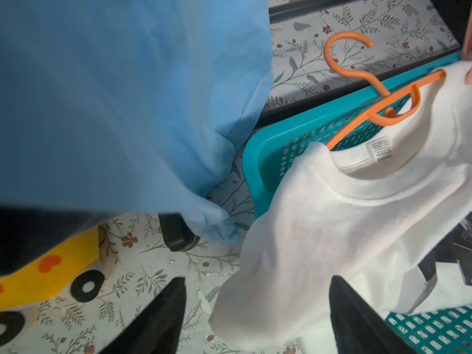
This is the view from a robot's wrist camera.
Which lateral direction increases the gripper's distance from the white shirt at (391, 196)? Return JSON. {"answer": "left"}
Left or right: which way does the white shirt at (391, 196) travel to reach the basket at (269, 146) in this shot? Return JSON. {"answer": "left"}
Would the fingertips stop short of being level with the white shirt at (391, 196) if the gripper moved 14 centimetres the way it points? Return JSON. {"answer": false}
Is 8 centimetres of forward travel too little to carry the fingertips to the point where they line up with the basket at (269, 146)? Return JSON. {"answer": true}
